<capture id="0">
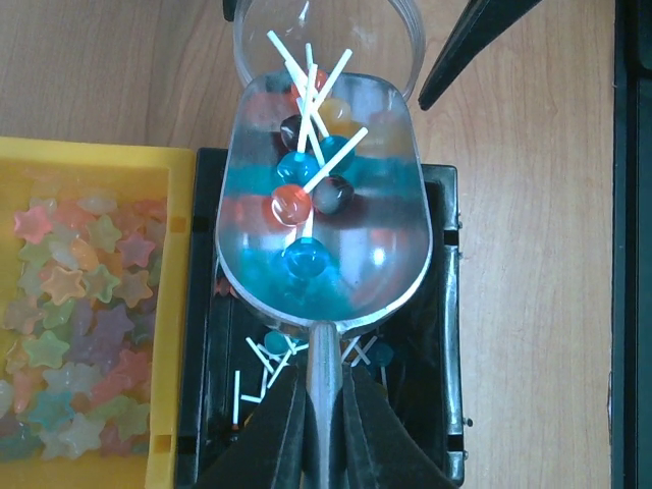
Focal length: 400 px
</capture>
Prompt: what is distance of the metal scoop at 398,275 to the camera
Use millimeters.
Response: That's 106 mm.

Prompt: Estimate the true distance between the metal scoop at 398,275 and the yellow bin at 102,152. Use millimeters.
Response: ~141 mm

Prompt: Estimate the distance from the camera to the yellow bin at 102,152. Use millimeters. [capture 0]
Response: Maybe 171 mm.

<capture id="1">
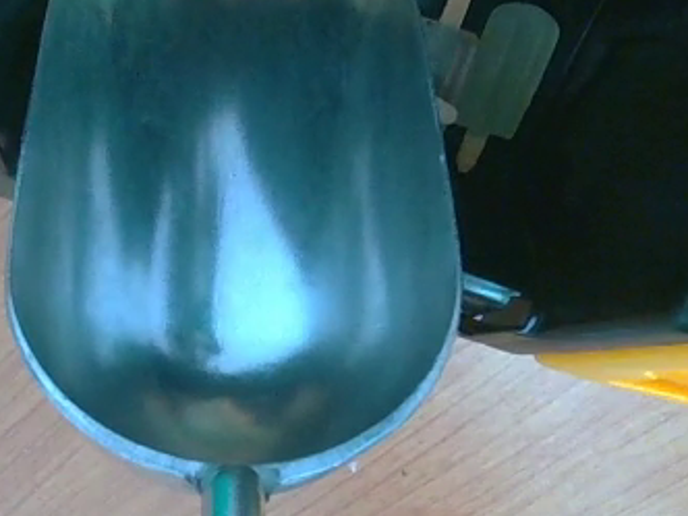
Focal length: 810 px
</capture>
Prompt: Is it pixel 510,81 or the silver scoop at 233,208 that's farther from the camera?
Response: Pixel 510,81 is the more distant one.

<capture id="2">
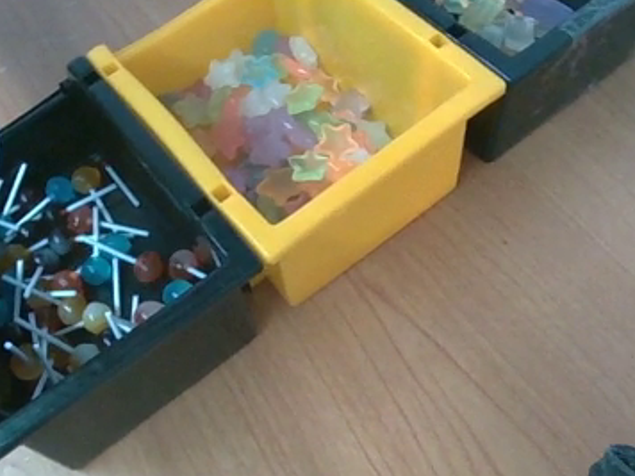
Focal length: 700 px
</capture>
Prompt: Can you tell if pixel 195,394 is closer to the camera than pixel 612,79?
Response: Yes.

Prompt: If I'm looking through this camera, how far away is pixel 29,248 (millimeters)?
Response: I'd say 343 mm.

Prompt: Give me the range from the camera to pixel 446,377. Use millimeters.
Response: Around 307 mm.

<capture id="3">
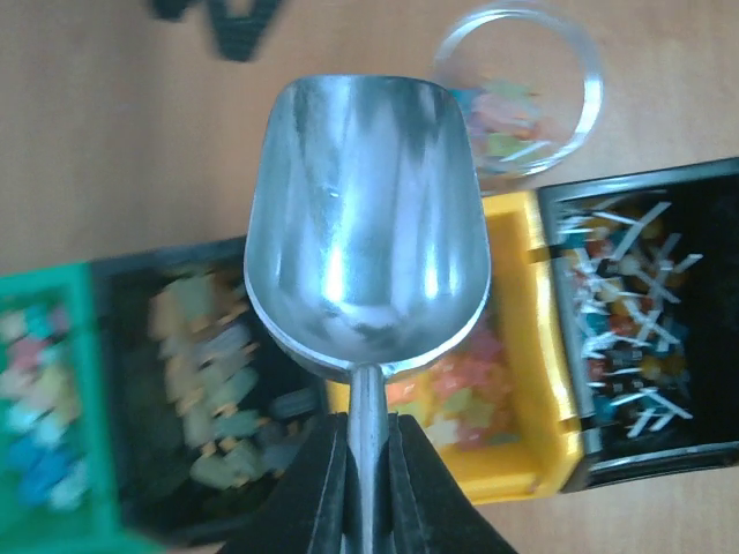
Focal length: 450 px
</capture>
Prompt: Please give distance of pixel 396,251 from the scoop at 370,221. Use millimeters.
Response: Close to 11 mm.

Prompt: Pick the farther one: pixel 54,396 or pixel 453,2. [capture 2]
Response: The more distant is pixel 453,2.

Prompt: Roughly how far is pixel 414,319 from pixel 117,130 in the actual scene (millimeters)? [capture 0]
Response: 214 mm or so.

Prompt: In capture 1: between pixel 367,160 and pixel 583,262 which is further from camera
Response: Farther: pixel 583,262

